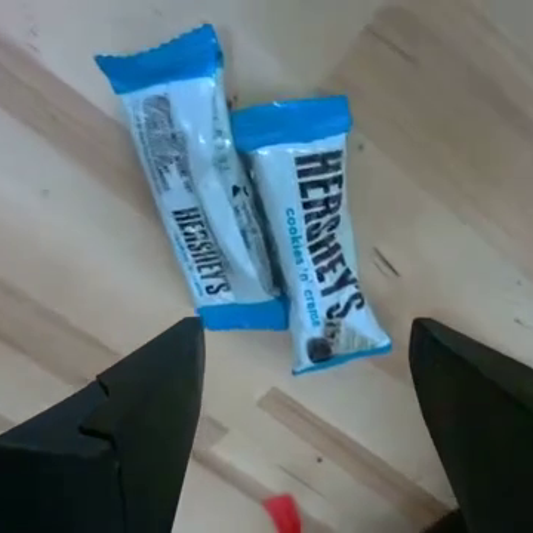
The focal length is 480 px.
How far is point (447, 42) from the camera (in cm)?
13.1
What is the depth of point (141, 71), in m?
0.130
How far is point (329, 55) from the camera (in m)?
0.135
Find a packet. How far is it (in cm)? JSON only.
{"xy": [287, 132], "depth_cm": 13.2}
